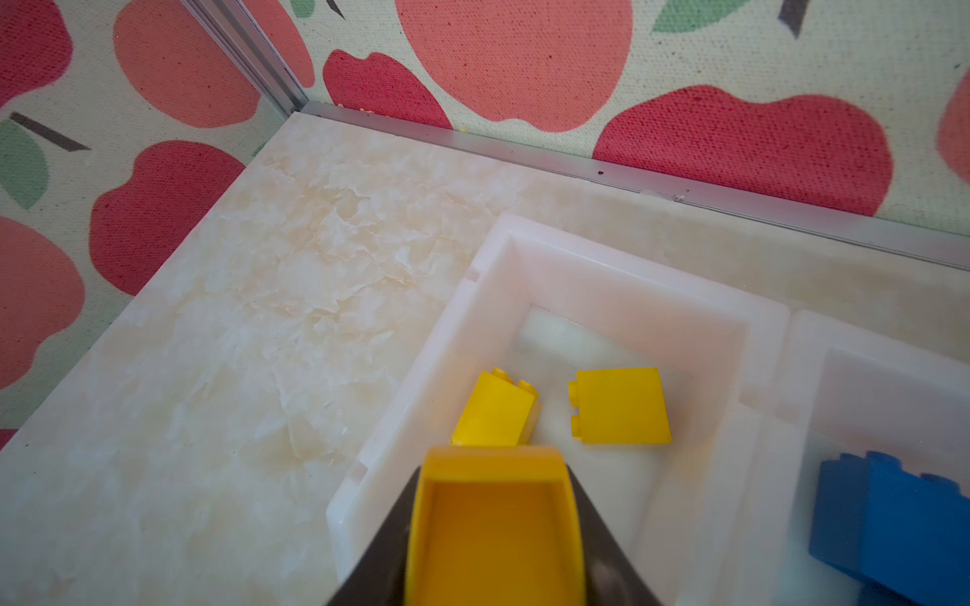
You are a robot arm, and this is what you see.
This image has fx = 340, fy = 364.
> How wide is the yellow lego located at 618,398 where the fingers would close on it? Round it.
Looks like 4 centimeters.
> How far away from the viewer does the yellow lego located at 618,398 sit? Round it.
Depth: 16 centimeters.
